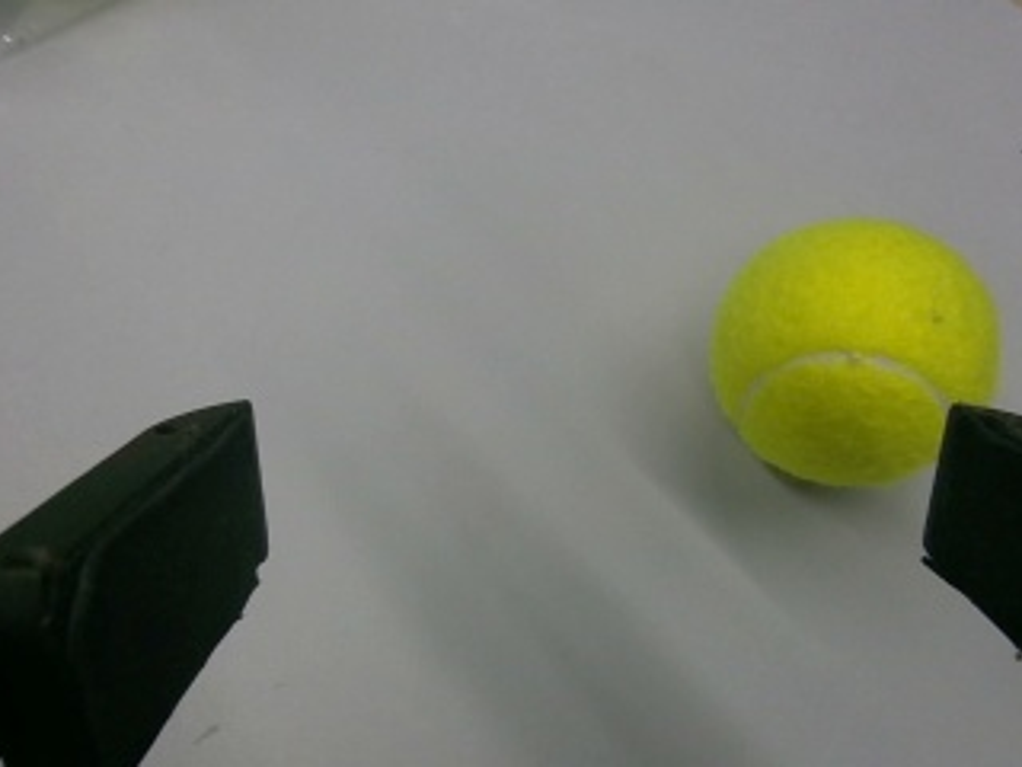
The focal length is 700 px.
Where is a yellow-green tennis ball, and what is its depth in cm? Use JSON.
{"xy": [854, 343], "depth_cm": 14.6}
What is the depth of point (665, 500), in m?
0.194
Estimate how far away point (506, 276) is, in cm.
22.3
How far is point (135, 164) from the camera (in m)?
0.239
